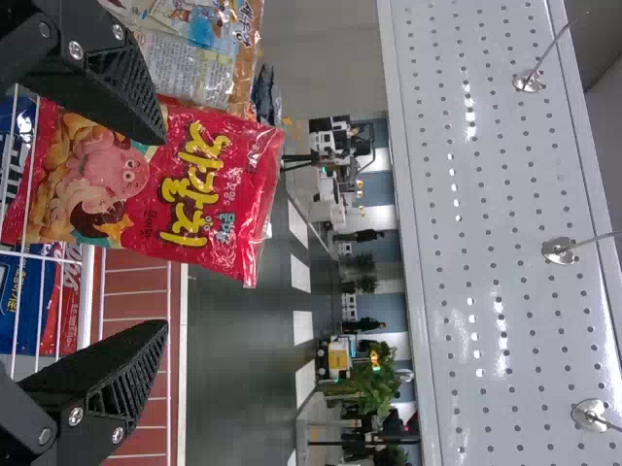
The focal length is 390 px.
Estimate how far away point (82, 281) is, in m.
0.419
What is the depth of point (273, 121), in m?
1.719
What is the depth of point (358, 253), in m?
8.341
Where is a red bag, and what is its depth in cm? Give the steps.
Position in the image: (189, 199)
Endpoints: (35, 158), (271, 206)
Size in the image = √((271 − 35)² + (206 − 158)²) = 241 px
Physical size ≈ 23.4 cm
Depth = focal length × physical size ÷ size in the image = 390 × 23.4 ÷ 241 = 37.9 cm
